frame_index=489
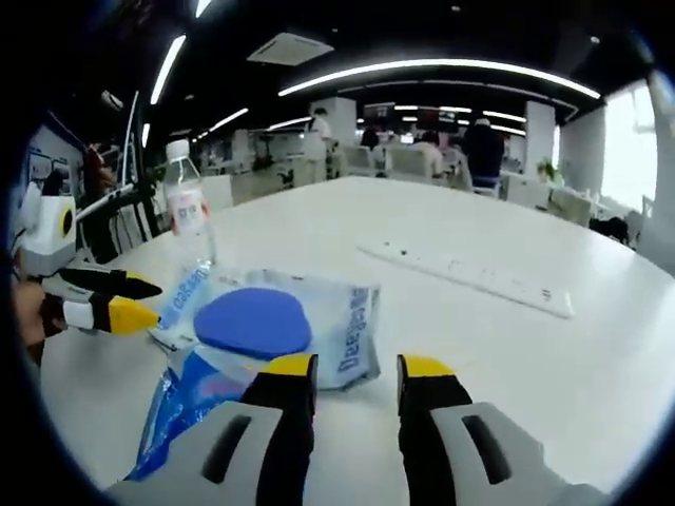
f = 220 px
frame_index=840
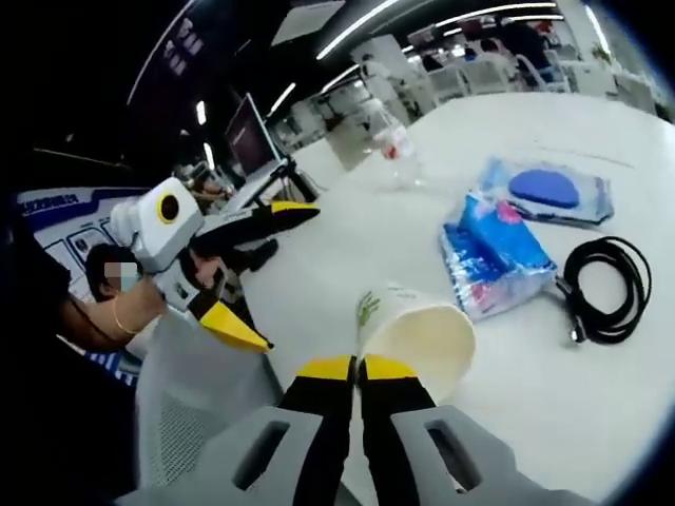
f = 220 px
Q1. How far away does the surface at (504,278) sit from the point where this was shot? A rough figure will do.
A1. Around 15 centimeters

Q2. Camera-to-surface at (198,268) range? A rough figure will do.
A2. Around 19 centimeters

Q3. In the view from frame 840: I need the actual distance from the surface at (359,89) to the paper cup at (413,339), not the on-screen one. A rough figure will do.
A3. Around 573 centimeters

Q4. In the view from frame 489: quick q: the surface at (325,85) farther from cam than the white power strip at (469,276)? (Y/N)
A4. Y

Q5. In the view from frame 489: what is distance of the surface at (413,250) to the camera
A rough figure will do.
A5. Around 30 centimeters

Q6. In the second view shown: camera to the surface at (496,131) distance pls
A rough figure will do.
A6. Around 39 centimeters

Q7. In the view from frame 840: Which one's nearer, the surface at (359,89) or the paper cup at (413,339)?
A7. The paper cup at (413,339)

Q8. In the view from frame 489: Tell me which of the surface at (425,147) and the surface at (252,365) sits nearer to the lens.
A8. The surface at (252,365)

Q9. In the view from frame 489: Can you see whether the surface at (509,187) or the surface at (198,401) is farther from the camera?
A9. The surface at (509,187)

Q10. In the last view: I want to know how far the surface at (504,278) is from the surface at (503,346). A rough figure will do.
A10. Around 6 centimeters

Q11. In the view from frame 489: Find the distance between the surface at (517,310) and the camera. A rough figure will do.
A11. Around 18 centimeters

